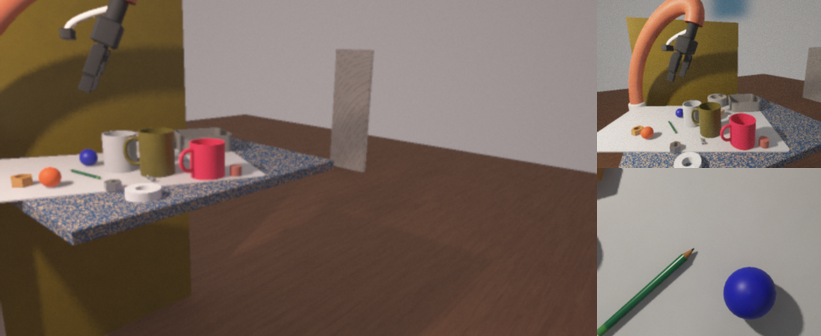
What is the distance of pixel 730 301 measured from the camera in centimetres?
26.6

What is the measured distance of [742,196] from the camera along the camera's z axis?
30.5cm

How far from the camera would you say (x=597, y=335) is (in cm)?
30.4

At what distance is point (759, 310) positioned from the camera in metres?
0.26

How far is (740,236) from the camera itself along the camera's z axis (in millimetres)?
303

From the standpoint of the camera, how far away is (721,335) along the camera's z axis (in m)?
0.30

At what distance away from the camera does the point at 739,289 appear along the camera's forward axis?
0.26 metres
